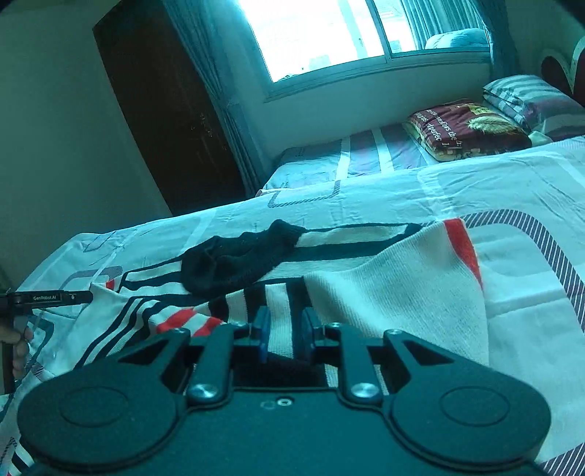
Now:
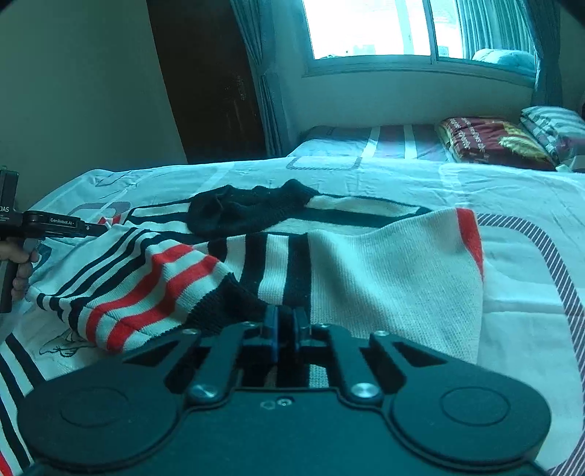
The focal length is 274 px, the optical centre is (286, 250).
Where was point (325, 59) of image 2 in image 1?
[284, 80]
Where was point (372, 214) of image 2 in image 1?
[363, 242]
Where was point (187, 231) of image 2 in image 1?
[184, 291]
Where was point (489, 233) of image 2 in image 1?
[479, 233]
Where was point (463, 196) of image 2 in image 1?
[447, 201]
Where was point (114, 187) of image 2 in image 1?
[103, 251]
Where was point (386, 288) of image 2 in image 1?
[391, 319]
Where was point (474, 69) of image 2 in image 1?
[429, 58]
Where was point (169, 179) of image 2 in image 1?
[155, 237]
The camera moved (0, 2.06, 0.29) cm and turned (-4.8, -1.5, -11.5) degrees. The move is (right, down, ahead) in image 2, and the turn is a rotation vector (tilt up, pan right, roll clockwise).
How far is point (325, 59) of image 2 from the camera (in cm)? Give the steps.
In image 1: (284, 80)
Lens distortion: too large to triangulate
Depth by eye ≈ 146.0 cm
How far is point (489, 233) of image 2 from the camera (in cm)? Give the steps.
In image 1: (479, 233)
Lens distortion: too large to triangulate
Depth by eye ≈ 20.0 cm
